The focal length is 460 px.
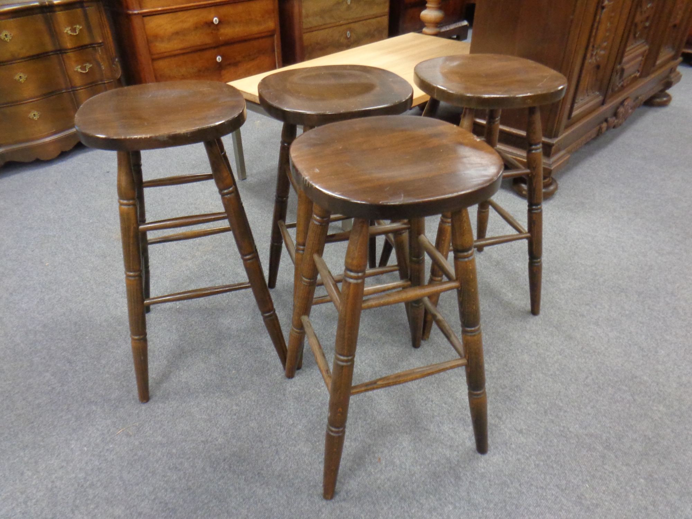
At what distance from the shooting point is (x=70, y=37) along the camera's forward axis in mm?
2348

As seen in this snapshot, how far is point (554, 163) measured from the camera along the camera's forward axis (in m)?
2.02

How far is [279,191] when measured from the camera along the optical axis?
1.43 meters

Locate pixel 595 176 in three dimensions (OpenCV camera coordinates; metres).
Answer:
(1.25, -0.41, 2.31)

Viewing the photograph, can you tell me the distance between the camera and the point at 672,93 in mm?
3268

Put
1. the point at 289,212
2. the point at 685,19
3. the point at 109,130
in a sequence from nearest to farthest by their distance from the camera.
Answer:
the point at 109,130 → the point at 289,212 → the point at 685,19

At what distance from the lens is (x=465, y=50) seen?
2.47 meters

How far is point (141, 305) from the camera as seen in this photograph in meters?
1.16

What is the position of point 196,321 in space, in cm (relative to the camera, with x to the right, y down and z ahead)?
(-50, 21, 155)

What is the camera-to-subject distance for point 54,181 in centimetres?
239

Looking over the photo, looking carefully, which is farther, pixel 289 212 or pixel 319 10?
pixel 319 10

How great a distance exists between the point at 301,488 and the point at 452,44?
2.33 metres

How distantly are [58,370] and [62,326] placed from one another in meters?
0.19

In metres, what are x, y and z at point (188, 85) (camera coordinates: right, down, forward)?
(-0.40, -0.44, 1.18)

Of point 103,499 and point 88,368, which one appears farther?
point 88,368

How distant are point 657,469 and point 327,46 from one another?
134 inches

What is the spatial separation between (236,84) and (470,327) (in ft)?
4.90

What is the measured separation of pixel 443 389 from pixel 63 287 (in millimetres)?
1390

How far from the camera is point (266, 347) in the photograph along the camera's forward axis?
1.45m

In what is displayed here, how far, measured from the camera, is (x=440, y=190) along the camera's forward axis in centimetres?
76

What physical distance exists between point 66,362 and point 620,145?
2840 millimetres

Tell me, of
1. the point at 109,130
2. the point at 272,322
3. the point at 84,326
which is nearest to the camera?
the point at 109,130

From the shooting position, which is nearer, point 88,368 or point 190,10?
point 88,368
